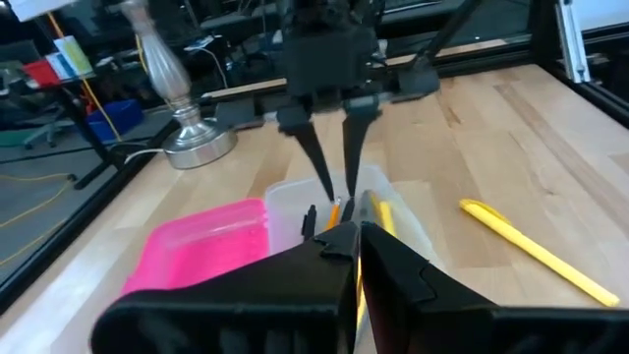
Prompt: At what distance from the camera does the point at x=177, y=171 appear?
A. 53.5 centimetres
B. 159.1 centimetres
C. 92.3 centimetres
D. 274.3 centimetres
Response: A. 53.5 centimetres

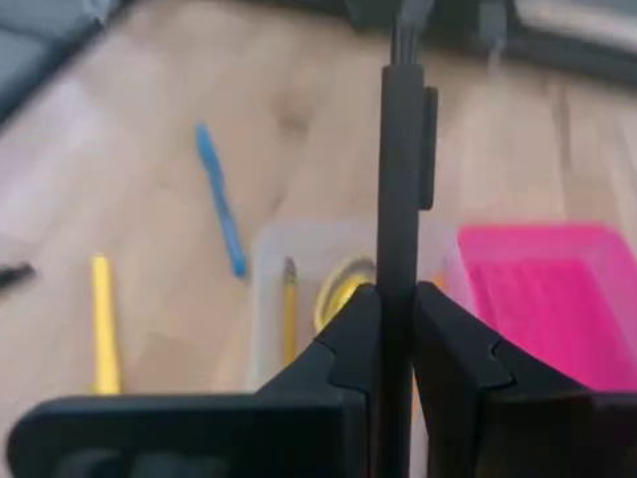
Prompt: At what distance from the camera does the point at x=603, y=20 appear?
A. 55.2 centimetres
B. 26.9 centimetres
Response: A. 55.2 centimetres

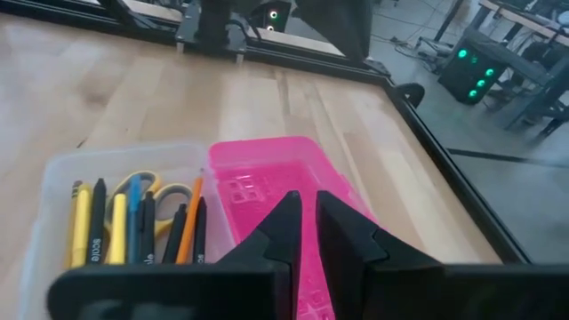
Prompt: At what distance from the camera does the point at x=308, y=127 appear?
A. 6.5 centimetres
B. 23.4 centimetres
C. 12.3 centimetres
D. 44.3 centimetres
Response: D. 44.3 centimetres

